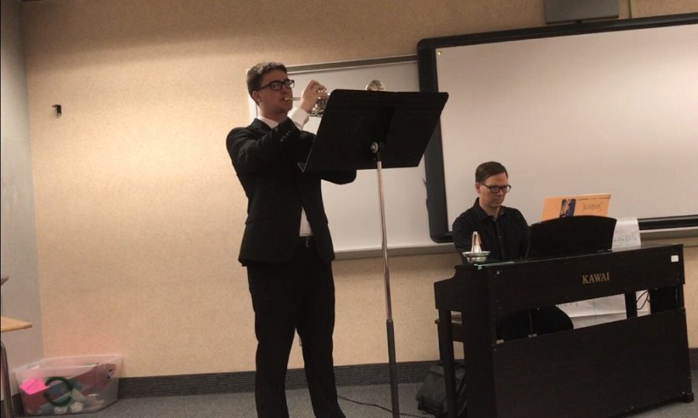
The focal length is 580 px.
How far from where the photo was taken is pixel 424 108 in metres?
1.95

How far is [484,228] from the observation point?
3.00 meters

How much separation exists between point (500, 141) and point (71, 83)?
9.09 feet

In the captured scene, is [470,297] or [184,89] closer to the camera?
[470,297]

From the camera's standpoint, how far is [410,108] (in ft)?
6.31

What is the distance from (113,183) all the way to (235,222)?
843mm

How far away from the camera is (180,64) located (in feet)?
12.2

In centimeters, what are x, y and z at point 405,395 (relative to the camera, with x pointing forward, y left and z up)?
(329, -32, -106)

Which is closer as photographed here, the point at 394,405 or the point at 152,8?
the point at 394,405

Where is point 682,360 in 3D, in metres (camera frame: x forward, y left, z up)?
(2.74, -1.57, -0.71)

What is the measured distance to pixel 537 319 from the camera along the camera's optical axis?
2.72 meters

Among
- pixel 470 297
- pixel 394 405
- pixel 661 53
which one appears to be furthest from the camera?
pixel 661 53

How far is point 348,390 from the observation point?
11.4 ft

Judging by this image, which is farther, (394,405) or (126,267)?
(126,267)

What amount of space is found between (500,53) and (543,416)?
217cm

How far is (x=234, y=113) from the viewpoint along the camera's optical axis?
3.71 metres

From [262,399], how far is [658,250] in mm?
1940

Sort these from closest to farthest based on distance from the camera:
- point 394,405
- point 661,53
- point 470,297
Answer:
1. point 394,405
2. point 470,297
3. point 661,53

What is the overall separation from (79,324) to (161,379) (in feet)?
2.11

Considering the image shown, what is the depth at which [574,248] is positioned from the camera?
8.26 ft

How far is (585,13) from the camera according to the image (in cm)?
355

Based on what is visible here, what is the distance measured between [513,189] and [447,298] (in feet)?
4.37

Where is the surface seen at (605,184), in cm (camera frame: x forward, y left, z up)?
(350, -155, 15)
